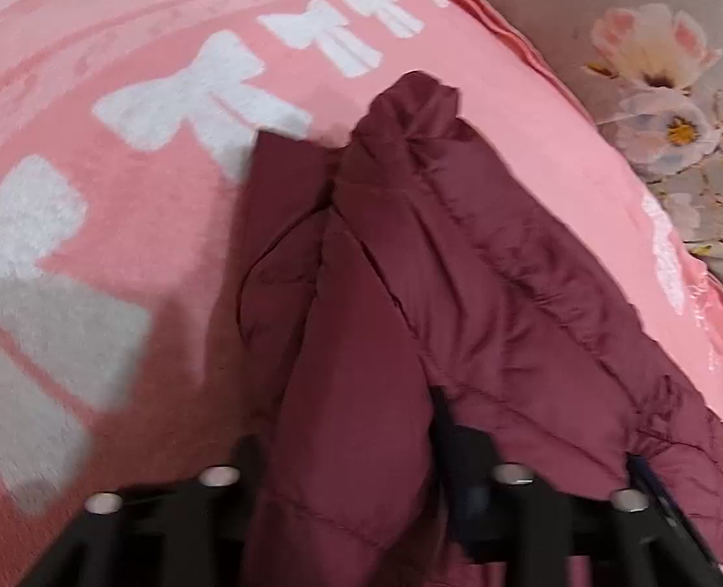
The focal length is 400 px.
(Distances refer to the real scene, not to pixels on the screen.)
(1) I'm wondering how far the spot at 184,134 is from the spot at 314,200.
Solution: About 6.9 cm
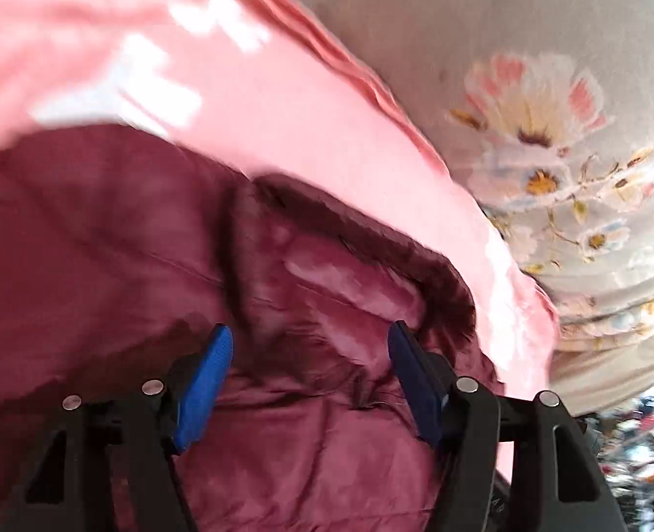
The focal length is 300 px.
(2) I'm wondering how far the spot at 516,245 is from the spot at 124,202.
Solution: About 70.5 cm
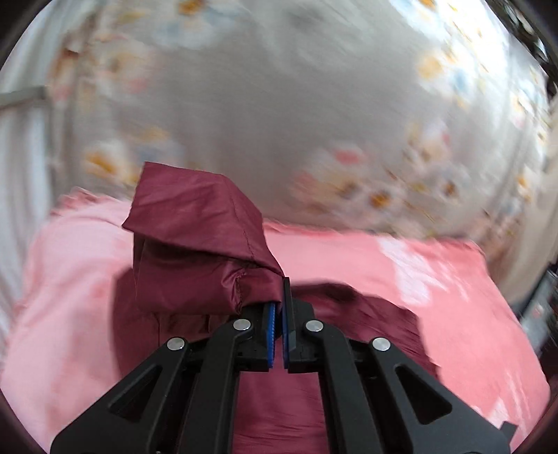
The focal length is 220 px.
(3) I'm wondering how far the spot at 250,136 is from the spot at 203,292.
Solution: About 35.7 cm
